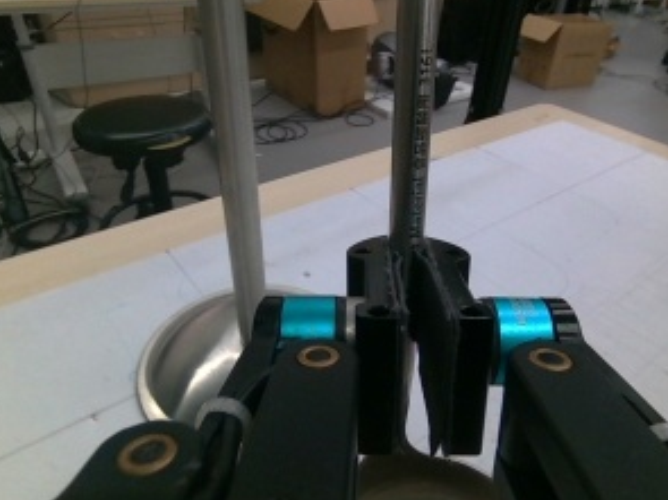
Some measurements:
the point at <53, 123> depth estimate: 176.1 centimeters
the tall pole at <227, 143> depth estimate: 22.5 centimeters
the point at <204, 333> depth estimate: 32.9 centimeters
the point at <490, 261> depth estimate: 42.6 centimeters
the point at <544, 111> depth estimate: 80.7 centimeters
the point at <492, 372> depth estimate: 7.5 centimeters
